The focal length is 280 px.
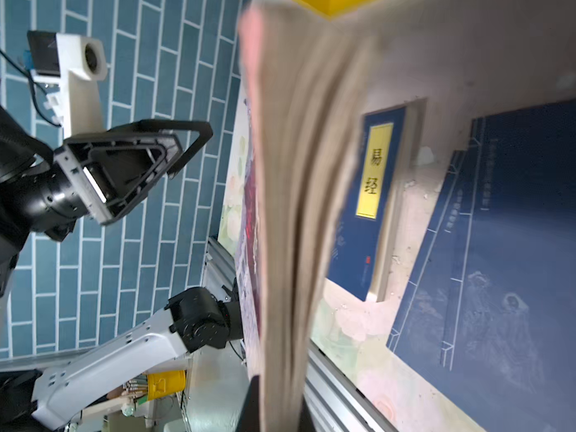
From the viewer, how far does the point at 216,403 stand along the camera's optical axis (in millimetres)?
653

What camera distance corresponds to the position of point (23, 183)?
25.1 centimetres

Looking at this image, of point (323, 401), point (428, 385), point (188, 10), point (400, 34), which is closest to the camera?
point (428, 385)

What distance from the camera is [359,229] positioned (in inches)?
12.17

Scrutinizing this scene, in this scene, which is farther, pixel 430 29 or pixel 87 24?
pixel 87 24

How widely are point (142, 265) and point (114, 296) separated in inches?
3.77

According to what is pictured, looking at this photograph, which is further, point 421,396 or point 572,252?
point 421,396

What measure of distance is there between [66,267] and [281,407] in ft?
2.324

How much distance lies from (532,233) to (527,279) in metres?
0.028

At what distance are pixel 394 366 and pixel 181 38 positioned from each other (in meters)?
0.682

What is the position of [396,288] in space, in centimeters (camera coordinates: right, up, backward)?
(10.8, -6.8, -28.7)

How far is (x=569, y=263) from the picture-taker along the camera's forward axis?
0.586ft

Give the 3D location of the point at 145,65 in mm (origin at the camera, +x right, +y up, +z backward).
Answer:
(-302, 295, -578)

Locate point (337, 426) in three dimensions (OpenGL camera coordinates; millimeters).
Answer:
(60, -239, -337)

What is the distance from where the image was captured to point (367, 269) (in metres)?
0.297

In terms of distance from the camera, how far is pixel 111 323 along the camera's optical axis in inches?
26.04

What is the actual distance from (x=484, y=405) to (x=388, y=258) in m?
0.127

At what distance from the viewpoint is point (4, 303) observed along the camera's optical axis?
0.277 m

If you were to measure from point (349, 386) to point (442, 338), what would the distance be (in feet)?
0.474

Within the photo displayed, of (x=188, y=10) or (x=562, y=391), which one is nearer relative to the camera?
(x=562, y=391)

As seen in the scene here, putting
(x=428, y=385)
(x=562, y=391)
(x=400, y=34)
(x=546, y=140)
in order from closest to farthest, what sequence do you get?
(x=562, y=391) < (x=546, y=140) < (x=428, y=385) < (x=400, y=34)

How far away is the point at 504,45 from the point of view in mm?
229

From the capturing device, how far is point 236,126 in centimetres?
63.4
